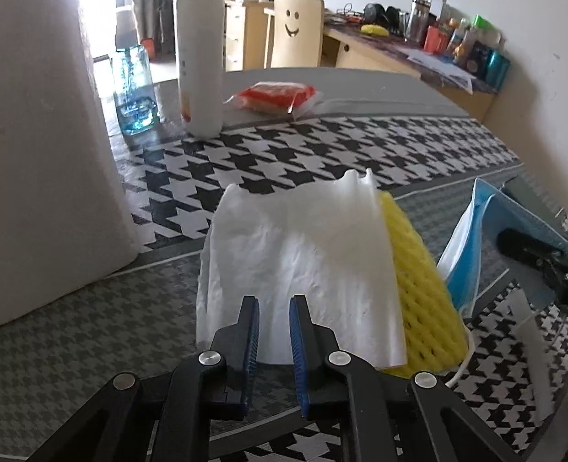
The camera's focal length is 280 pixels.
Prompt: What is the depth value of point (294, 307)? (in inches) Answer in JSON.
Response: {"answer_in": 4.4}

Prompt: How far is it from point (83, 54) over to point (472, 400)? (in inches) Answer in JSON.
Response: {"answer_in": 10.1}

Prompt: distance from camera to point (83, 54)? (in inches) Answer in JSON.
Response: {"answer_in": 2.6}

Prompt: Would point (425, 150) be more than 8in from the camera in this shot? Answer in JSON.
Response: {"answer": true}

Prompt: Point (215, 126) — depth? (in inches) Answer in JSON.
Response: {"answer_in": 9.2}

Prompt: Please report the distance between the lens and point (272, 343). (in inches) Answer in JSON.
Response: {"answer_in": 5.3}

